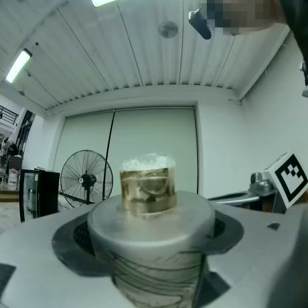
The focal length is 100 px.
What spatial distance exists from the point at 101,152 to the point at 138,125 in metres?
1.008

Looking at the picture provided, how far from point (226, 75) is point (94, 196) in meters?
2.970

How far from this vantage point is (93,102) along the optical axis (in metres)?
2.039

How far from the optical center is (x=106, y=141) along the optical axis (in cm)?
207.9

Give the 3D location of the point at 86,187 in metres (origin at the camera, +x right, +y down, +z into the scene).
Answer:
(-0.874, 0.442, 1.149)

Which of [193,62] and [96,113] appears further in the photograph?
[96,113]

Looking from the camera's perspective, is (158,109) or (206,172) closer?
(206,172)

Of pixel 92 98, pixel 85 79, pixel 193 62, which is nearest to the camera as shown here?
pixel 193 62

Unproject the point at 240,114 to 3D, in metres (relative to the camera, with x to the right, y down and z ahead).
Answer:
(1.778, -0.794, 1.617)

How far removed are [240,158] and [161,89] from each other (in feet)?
6.538

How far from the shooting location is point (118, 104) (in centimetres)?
205.7

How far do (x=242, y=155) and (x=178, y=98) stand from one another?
158.5 cm

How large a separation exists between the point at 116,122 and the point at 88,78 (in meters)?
1.171

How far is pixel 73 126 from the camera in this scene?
2.363 metres

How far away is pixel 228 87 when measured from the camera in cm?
162.6

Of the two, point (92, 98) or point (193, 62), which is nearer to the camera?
point (193, 62)

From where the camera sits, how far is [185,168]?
5.733 ft

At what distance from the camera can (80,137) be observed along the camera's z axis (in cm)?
222.9

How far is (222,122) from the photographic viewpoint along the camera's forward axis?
163.6cm

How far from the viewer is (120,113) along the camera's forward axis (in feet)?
7.138

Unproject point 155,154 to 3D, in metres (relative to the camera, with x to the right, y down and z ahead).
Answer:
(0.019, 0.007, 1.842)

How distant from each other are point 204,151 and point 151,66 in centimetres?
173.3

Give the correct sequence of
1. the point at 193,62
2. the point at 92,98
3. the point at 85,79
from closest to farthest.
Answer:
1. the point at 193,62
2. the point at 85,79
3. the point at 92,98
